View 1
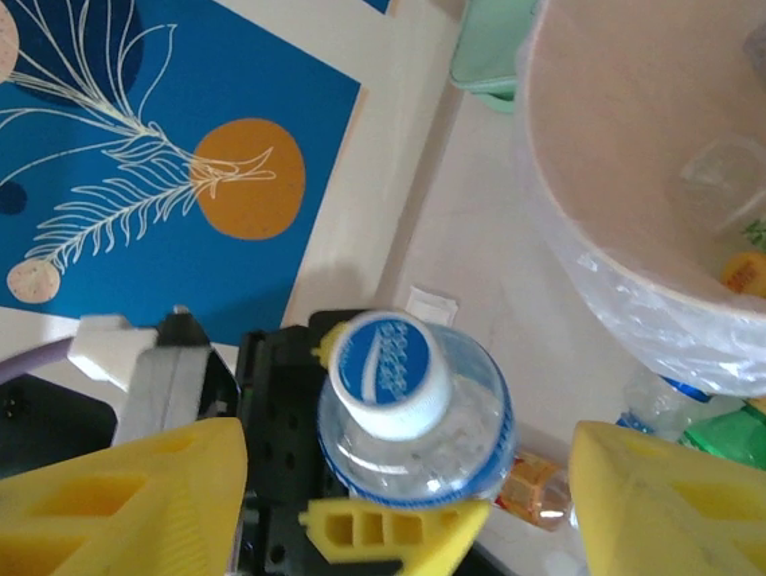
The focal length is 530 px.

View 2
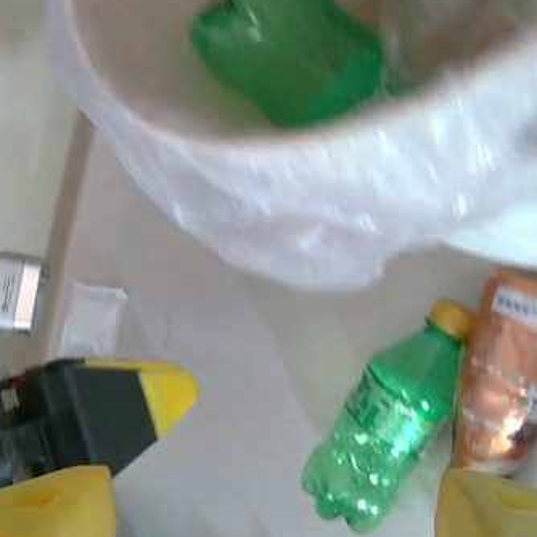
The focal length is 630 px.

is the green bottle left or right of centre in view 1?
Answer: right
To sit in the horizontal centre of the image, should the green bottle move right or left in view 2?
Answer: left
